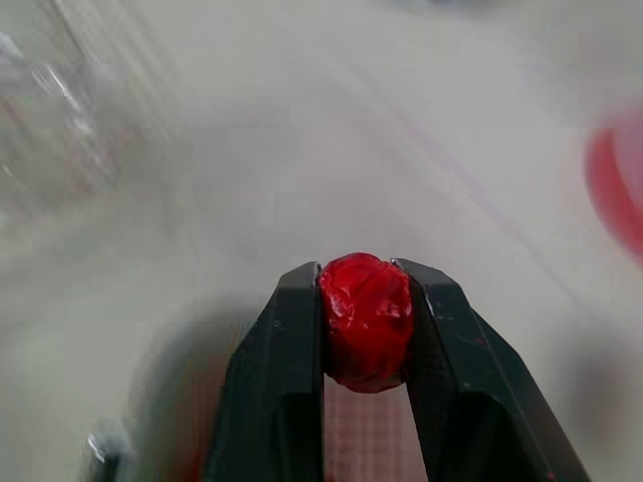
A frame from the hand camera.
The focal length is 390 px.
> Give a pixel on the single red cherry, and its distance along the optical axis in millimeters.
(x=367, y=319), 73 millimeters
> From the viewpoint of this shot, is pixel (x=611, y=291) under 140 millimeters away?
Nope
